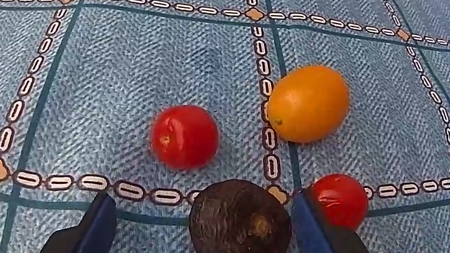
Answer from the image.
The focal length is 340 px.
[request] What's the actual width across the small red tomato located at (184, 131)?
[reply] Something like 0.028 m.
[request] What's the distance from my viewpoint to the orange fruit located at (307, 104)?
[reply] 0.149 m.
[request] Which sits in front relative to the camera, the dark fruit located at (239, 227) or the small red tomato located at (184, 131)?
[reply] The dark fruit is nearer the lens.
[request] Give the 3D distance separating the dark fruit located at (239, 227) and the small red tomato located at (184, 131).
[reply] About 0.045 m, straight-line.
